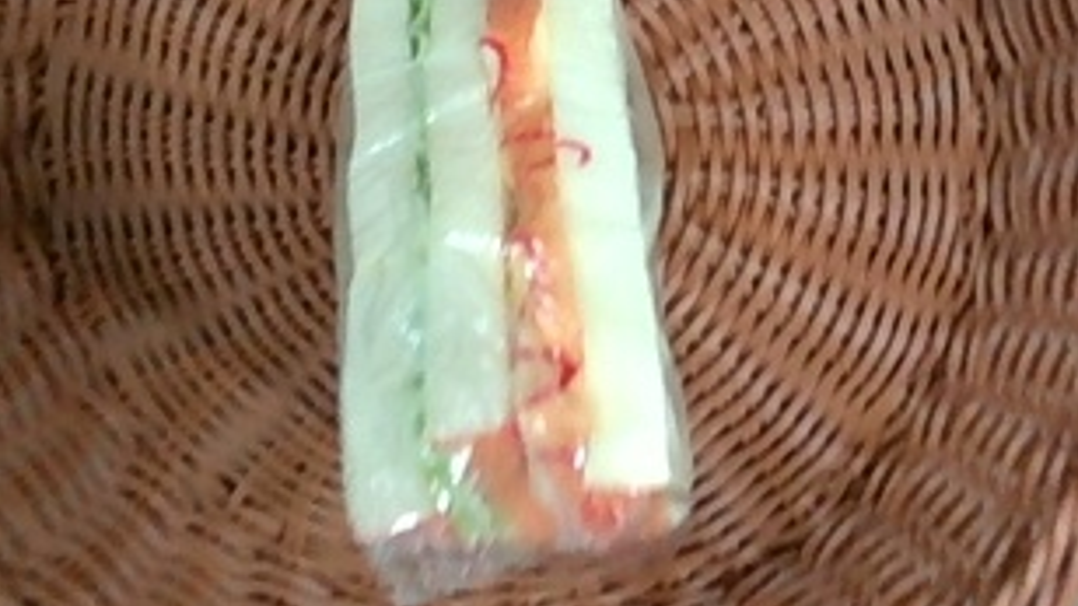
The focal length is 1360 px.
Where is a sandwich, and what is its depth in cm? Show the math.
Location: (502, 218)
Edges: (341, 234), (658, 204)
Span in the image = sqrt((658 - 341)^2 + (234 - 204)^2) = 318 px
Actual span: about 5.3 cm
Depth = focal length * actual span / span in the image = 1360 * 5.3 / 318 = 22.7 cm
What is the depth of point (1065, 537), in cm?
26.3
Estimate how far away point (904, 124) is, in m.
0.299
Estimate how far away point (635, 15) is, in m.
0.296
